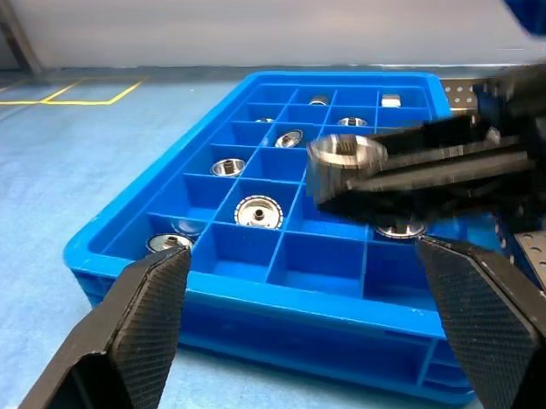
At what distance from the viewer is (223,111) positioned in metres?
0.386

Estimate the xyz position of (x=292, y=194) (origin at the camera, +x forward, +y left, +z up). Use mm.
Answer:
(285, -16, 8)

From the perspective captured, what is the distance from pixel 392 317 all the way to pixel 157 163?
21.7cm

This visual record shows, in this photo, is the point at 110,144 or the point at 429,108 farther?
the point at 110,144

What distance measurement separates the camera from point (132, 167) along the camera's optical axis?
44.7 cm

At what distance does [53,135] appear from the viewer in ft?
1.809

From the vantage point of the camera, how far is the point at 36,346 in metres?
0.241

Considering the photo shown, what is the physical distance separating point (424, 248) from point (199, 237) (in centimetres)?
16.9

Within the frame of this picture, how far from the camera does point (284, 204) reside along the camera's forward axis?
290mm

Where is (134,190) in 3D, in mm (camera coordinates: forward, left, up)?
(258, 102, 11)

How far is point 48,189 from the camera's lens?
415 mm

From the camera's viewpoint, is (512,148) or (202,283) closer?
(512,148)

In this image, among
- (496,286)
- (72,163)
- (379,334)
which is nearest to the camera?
(496,286)

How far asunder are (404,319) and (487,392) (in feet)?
0.259

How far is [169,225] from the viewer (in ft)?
0.858

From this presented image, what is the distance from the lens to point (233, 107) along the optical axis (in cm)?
41.0

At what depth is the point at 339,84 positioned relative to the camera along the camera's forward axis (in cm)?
47.3

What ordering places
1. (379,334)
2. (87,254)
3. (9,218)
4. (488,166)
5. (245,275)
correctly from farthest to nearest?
(9,218) → (245,275) → (87,254) → (379,334) → (488,166)

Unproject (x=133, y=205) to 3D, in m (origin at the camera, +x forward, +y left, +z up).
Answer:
(0.249, 0.099, -0.001)

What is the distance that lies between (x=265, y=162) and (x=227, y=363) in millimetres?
192

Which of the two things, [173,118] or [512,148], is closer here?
[512,148]

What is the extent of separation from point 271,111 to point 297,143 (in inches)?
3.79

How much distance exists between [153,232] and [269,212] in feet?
0.295
